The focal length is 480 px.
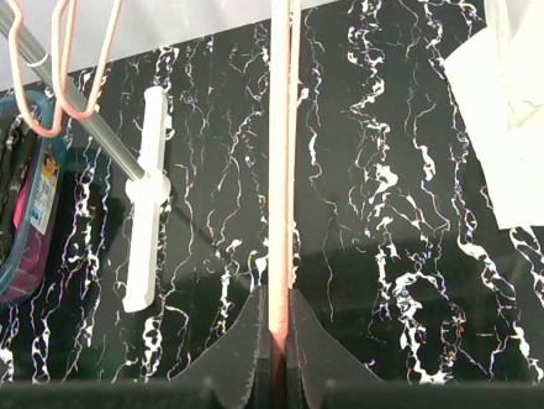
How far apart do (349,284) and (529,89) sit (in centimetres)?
27.7

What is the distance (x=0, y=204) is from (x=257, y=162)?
1.112 feet

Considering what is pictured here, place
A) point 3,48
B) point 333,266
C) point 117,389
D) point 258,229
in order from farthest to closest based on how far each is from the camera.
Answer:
point 3,48, point 258,229, point 333,266, point 117,389

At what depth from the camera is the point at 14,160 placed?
2.150ft

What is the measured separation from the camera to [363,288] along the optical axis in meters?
0.54

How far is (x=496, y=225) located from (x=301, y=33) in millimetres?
437

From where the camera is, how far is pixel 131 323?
0.60 metres

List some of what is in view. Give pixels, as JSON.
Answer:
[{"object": "pink wire hanger", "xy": [280, 119]}]

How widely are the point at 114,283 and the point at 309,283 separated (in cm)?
26.8

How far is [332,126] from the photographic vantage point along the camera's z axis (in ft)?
2.19

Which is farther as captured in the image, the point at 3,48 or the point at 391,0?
the point at 3,48

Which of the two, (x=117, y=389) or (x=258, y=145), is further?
(x=258, y=145)

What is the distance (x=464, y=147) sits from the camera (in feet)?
1.94

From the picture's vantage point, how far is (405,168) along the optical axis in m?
0.60

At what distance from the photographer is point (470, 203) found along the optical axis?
550 mm

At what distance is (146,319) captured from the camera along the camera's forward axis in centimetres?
60.1

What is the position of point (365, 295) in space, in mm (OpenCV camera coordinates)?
(105, 102, 532)

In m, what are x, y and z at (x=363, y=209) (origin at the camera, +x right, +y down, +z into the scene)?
(0.112, 0.007, 0.589)
